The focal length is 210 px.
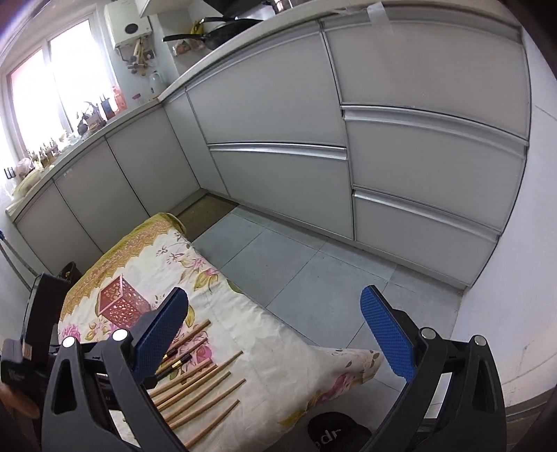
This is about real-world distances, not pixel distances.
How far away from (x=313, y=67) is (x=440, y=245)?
537 millimetres

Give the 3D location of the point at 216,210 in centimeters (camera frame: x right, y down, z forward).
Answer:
(-35.7, -11.7, 127.8)

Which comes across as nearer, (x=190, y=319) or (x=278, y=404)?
(x=278, y=404)

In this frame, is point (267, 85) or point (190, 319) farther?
point (267, 85)

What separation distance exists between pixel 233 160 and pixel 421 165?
74.4 centimetres

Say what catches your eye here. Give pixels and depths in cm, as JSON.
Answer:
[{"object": "chopsticks", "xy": [205, 390], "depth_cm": 23.7}, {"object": "holder", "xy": [120, 304], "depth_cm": 30.3}]

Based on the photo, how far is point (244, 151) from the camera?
0.794 m

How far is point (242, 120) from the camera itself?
675 millimetres

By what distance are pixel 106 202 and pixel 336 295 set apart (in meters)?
1.282

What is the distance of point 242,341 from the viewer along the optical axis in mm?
294

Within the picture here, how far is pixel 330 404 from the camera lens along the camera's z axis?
402mm

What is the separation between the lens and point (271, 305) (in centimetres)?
69.8

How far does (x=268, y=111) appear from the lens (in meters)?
0.577

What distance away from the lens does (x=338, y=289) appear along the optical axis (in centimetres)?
66.7

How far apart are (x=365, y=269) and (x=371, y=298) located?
25.90 inches

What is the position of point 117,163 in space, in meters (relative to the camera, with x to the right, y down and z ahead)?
(-0.909, -0.386, 0.951)

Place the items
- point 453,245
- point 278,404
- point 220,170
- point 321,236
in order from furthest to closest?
point 220,170, point 321,236, point 453,245, point 278,404

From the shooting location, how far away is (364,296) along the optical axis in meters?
0.105
